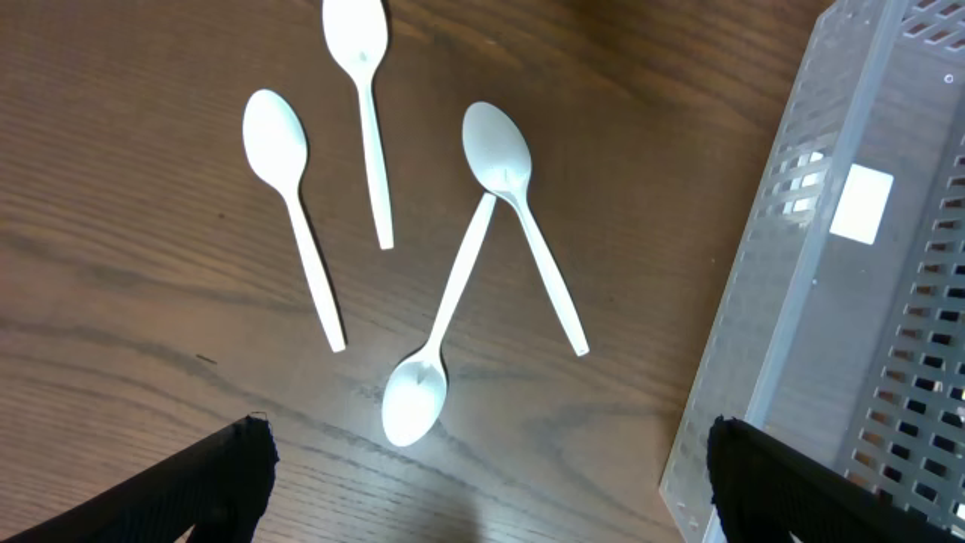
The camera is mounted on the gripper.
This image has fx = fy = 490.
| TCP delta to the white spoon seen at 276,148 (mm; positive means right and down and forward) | (-128, -9, 230) |
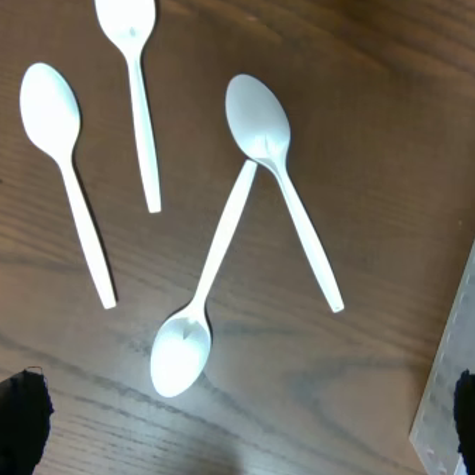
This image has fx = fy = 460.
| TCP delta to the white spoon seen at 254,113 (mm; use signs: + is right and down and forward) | (5, -12, 232) |
